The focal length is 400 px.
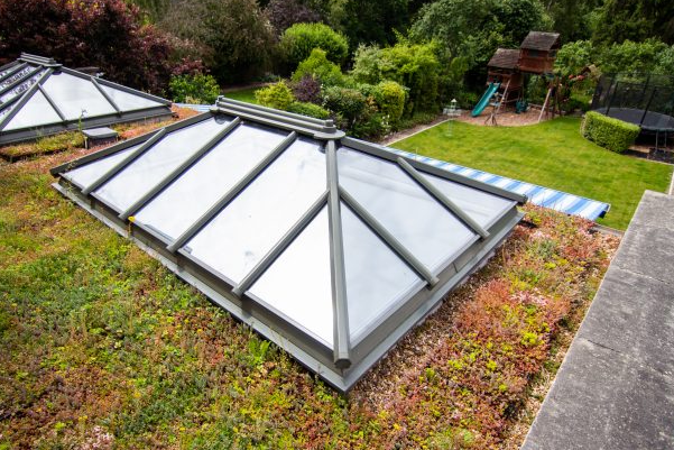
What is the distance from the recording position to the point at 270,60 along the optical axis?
26248 mm

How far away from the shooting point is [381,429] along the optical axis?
292cm

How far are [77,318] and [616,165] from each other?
20.2 meters

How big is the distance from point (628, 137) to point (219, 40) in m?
21.5

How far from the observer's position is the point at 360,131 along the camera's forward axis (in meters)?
18.8

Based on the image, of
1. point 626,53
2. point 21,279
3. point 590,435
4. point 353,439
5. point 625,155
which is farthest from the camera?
point 626,53

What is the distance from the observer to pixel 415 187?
4.62m

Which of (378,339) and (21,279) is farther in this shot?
(21,279)

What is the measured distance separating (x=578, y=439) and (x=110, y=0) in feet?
58.0

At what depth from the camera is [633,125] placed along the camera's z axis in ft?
62.7

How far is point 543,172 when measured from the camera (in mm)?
17092

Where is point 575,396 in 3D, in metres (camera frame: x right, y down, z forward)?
(1.53, 1.11, 2.66)

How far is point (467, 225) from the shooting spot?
14.9 ft

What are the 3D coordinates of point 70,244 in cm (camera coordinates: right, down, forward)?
(-330, 24, 480)

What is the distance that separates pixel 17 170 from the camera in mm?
6835

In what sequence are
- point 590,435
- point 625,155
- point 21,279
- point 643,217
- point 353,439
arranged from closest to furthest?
point 590,435 < point 353,439 < point 21,279 < point 643,217 < point 625,155

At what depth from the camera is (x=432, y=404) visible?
3147mm

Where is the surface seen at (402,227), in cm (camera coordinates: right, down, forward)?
(64, 3, 406)

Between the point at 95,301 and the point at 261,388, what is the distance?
2.14 m

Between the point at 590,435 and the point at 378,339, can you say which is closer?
the point at 590,435

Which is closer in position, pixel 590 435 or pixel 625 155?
pixel 590 435

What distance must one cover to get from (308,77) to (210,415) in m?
18.3

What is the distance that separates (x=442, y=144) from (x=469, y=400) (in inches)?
714
